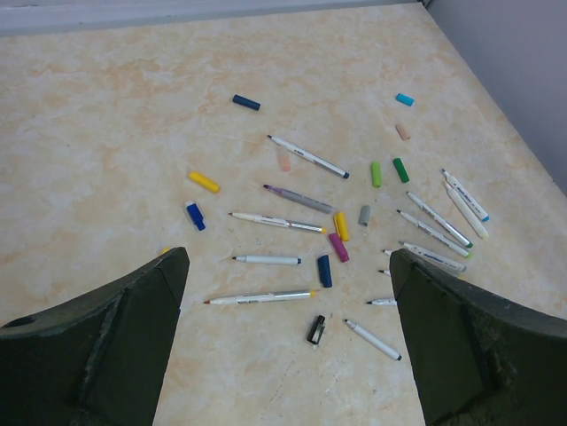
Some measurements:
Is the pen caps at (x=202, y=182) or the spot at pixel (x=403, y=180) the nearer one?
pen caps at (x=202, y=182)
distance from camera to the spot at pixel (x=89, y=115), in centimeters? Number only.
45.2
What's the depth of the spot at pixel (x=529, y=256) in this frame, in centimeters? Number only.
56.9
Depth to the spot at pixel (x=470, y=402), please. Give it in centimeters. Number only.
8.4
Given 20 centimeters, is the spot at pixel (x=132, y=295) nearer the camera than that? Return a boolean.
true
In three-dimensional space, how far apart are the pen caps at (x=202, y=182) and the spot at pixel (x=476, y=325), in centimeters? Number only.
40.7
